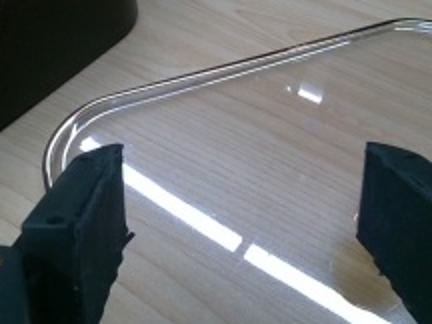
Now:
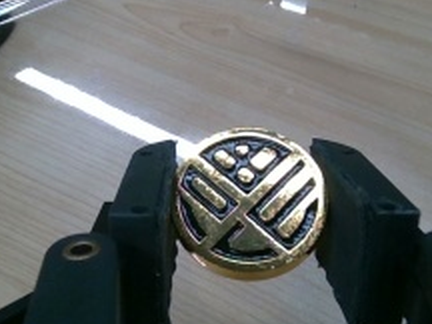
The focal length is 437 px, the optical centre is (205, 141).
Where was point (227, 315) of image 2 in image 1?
[351, 278]
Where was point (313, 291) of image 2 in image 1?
hidden
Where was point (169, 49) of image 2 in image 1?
[280, 51]
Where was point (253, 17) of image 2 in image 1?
[355, 30]
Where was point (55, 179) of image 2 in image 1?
[185, 150]
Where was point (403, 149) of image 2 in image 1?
out of view
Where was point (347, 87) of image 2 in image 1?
out of view
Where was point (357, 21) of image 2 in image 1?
out of view
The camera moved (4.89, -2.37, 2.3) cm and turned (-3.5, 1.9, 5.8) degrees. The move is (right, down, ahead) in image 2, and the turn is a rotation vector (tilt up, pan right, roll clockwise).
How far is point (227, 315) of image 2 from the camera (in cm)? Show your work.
In image 1: (351, 278)
Lens distortion: small
With the camera's turn undone = (351, 278) rotated by (3.5, -1.9, -5.8) degrees = (344, 234)
Parallax in x = 344 - 227 = 117 px
Pixels from centre = 344 - 205 = 139 px
Depth = (focal length * move right - pixels from centre * move ahead) / parallax = (437 * 4.89 - 139 * 2.3) / 117 = (2136.93 - 319.7) / 117 = 1817.23 / 117 = 15.5 cm
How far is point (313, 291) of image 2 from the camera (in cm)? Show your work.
In image 1: hidden, so can't triangulate
Depth by eye ≈ 15.7 cm
